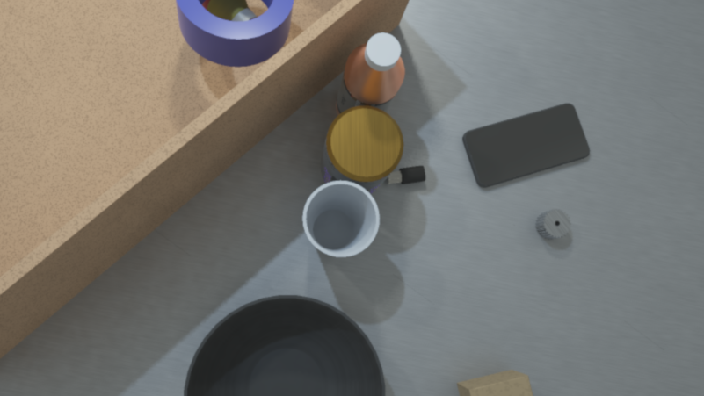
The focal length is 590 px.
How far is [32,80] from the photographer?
2.099 ft

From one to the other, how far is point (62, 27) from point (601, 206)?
0.64m

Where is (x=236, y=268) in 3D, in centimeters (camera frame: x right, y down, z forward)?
(-12.4, 7.5, 63.5)

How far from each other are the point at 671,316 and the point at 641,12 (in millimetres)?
368

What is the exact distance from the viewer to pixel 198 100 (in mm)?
656

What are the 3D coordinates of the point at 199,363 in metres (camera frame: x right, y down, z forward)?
(-0.146, 0.160, 0.568)

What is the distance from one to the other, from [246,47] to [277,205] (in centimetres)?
17.2

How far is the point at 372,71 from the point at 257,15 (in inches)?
8.39

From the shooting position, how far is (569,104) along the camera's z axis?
69.7 centimetres

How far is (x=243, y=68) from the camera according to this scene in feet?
2.19

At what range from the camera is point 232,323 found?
583mm

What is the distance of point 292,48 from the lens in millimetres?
502

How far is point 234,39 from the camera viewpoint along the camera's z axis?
0.56 m

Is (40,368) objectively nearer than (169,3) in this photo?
Yes

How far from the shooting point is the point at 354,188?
55.9 centimetres

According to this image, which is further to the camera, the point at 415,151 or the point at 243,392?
the point at 415,151

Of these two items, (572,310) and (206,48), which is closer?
(206,48)
